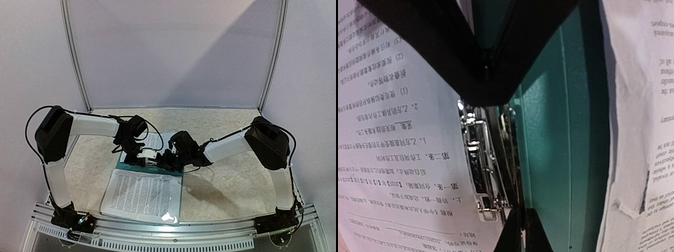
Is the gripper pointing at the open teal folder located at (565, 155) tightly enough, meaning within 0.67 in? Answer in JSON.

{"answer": false}

